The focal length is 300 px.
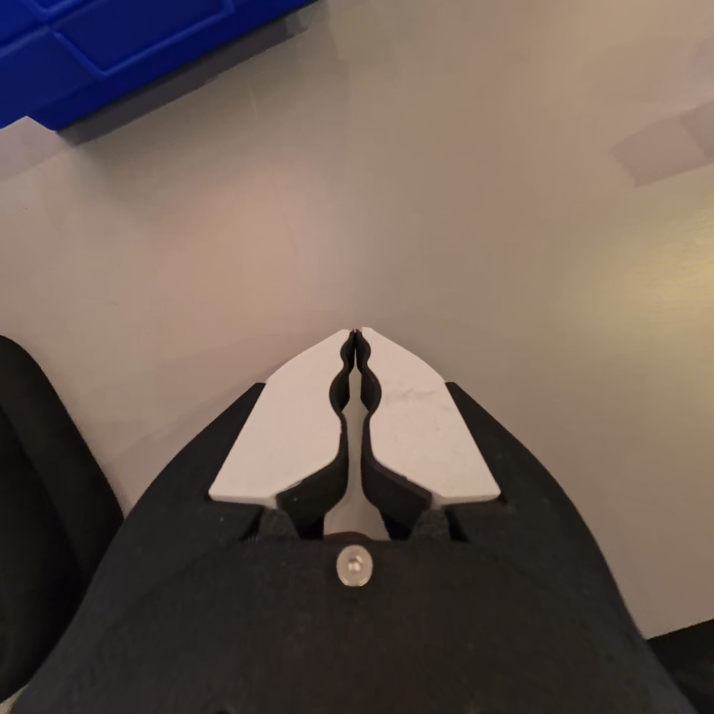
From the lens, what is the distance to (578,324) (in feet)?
0.503

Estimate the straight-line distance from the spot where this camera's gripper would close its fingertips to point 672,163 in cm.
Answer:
18.5

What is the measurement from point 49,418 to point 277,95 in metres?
0.224

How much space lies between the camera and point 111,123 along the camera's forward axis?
183mm

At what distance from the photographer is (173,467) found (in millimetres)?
69

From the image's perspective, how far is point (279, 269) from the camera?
16.9 cm

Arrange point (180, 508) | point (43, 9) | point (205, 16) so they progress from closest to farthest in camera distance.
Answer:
point (180, 508), point (43, 9), point (205, 16)

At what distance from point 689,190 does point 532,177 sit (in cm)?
7.6

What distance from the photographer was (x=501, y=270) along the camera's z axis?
158mm

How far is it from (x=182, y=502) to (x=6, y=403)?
17.9 centimetres

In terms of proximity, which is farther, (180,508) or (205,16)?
(205,16)

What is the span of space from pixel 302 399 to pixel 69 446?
16.7cm

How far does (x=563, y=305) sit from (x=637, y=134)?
0.318ft

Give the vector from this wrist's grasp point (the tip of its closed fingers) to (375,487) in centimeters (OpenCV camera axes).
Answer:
(0.5, 4.2, -7.1)

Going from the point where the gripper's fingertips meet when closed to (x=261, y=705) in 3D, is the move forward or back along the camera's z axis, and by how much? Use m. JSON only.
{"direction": "back", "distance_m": 0.106}

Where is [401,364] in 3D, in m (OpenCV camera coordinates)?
(0.015, 0.003, 0.102)

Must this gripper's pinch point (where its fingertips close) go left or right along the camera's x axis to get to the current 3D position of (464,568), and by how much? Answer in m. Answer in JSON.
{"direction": "right", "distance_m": 0.017}

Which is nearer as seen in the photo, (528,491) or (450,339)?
(528,491)

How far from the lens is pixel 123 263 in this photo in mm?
178

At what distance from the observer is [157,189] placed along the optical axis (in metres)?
0.178

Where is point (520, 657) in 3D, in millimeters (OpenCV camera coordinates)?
(22, 40, 40)

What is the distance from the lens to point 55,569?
0.143 m

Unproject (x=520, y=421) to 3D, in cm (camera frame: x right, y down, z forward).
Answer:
(8.4, 3.3, 15.3)

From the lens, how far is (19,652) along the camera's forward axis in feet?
0.430

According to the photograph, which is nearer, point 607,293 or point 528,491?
point 528,491

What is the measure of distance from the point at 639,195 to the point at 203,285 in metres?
0.238

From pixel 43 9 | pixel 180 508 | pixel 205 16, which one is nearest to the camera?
pixel 180 508
